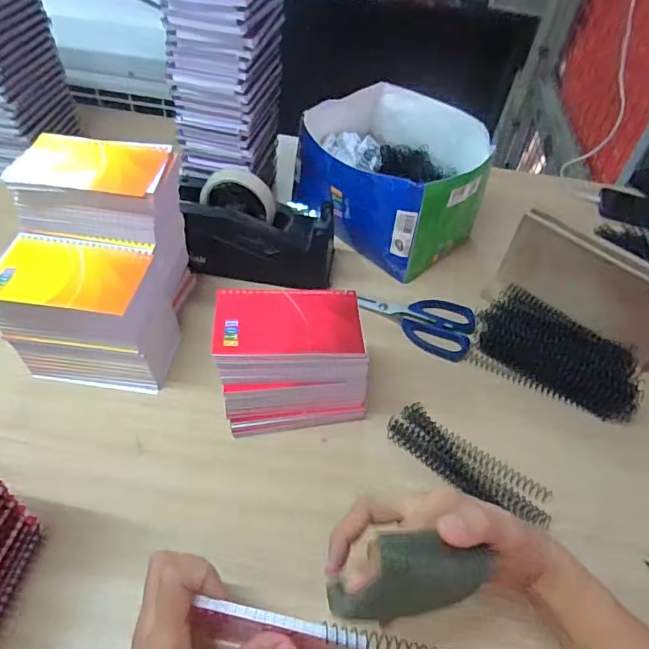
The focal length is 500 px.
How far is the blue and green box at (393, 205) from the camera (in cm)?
66.5
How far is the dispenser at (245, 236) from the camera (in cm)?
59.0
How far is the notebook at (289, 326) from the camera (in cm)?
44.1
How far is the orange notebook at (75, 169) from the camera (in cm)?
47.9
